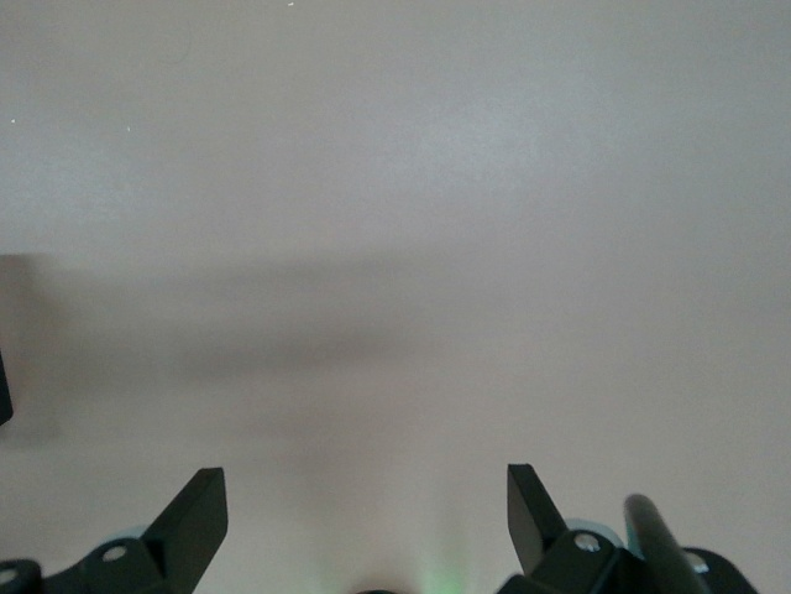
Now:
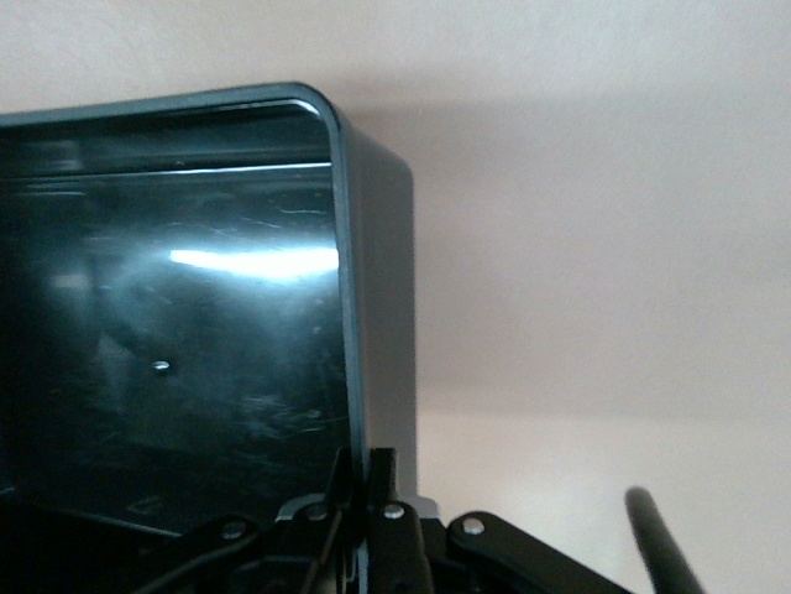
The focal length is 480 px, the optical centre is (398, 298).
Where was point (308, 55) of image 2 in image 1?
[222, 173]
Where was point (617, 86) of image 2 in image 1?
[390, 179]
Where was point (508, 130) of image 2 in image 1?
[338, 206]
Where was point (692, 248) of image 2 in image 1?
[453, 264]
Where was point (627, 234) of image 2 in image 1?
[415, 260]
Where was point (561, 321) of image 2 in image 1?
[390, 319]
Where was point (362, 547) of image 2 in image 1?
on the gripper
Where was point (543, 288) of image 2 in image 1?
[374, 299]
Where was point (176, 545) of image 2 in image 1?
on the gripper
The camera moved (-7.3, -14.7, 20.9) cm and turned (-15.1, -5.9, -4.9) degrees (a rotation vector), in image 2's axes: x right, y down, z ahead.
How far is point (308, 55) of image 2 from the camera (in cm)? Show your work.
Same point in image 1: (222, 173)
Lens distortion: small
With the camera's turn undone = (222, 173) rotated by (15.1, 5.9, 4.9) degrees = (277, 17)
Shift in y = 17 − 55 = -38 px
Pixels from centre = 17 − 298 = -281 px
Depth = (focal length × move down − pixels from centre × move ahead) ÷ shift = (480 × (-14.7) − (-281) × 20.9) ÷ (-38) = (-7056 − (-5872.9)) ÷ (-38) = -1183.1 ÷ (-38) = 31.1 cm
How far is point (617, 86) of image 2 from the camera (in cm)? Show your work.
Same point in image 1: (390, 179)
Lens distortion: small
With the camera's turn undone = (390, 179) rotated by (15.1, 5.9, 4.9) degrees = (459, 33)
Shift in x = 459 − 617 = -158 px
Pixels from centre = 459 − 398 = 61 px
Depth = (focal length × move right − pixels from centre × move ahead) ÷ shift = (480 × (-7.3) − 61 × 20.9) ÷ (-158) = (-3504 − 1274.9) ÷ (-158) = -4778.9 ÷ (-158) = 30.2 cm
